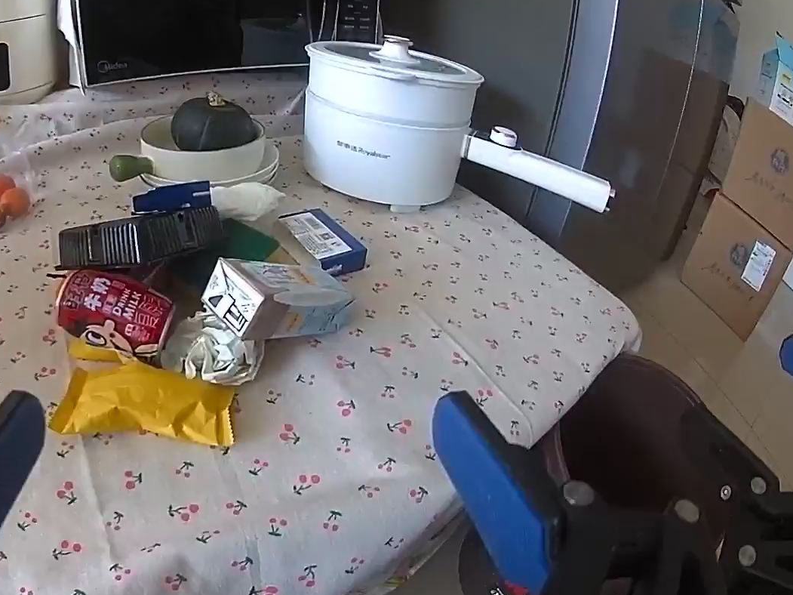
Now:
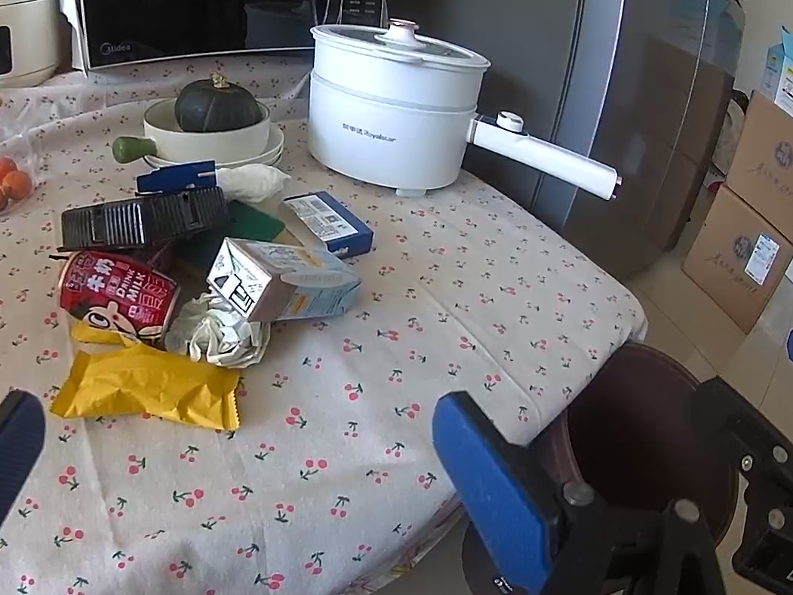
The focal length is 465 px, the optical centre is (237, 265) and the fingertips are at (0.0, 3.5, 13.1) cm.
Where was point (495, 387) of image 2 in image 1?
[487, 402]
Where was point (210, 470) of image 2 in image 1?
[205, 485]
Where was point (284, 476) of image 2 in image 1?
[278, 491]
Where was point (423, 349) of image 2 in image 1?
[416, 365]
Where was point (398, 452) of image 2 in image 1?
[389, 467]
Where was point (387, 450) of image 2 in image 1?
[379, 465]
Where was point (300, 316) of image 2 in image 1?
[294, 334]
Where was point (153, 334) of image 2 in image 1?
[149, 351]
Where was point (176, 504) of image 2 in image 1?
[172, 518]
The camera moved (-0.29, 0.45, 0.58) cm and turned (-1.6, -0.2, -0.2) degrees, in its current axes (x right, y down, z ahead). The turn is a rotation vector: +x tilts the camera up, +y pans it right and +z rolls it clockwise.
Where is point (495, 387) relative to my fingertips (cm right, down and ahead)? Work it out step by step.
In image 1: (487, 402)
Lens distortion: too large to triangulate
Depth by eye ≈ 29.9 cm
Right of the camera ≈ 19.2 cm
Down from the camera ≈ 9.1 cm
From the fingertips = (right, down, depth) - fingertips = (19.2, 9.1, 29.9) - (0.0, 3.5, 13.1) = (19.2, 5.6, 16.8) cm
Would the fingertips close on that exact spot? no
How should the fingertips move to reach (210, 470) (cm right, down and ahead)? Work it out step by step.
In image 1: (205, 485)
Lens distortion: too large to triangulate
Depth by eye ≈ 26.8 cm
Right of the camera ≈ -1.7 cm
Down from the camera ≈ 12.7 cm
From the fingertips = (right, down, depth) - fingertips = (-1.7, 12.7, 26.8) - (0.0, 3.5, 13.1) = (-1.7, 9.2, 13.7) cm
Would the fingertips close on that exact spot? no
